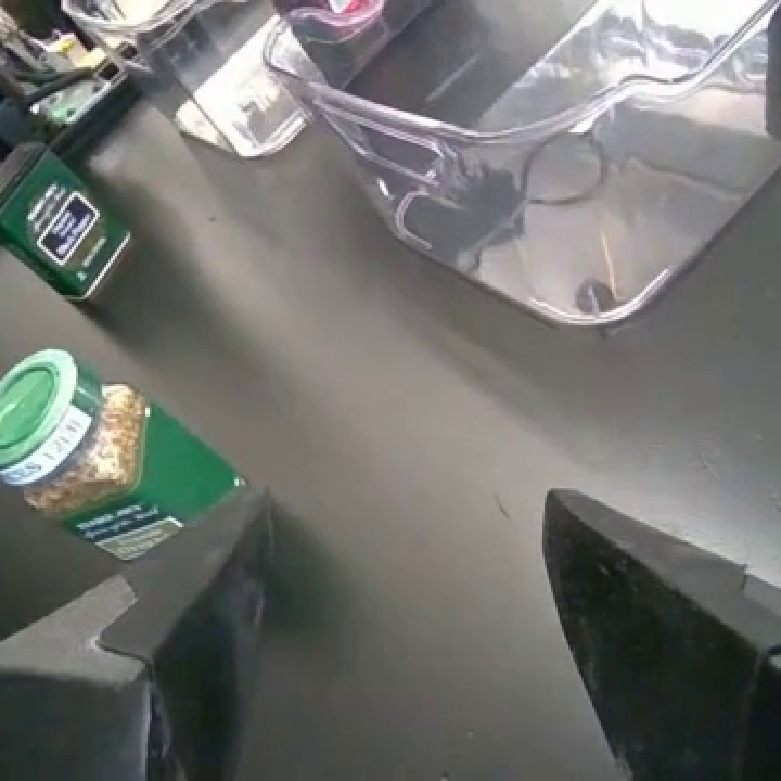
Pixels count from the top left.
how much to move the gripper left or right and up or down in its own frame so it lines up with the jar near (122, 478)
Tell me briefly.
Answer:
You'd move 8.7 centimetres left and 5.4 centimetres down.
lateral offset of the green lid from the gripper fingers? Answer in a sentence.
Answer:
Lining my fingers up with the green lid takes a sideways move of 11.8 centimetres left.
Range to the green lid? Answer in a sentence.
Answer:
The picture puts the green lid at a depth of 23.4 centimetres.
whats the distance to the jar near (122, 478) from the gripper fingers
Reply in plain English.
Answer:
Straight-line range from the fingertips to the jar near (122, 478): 15.6 centimetres.
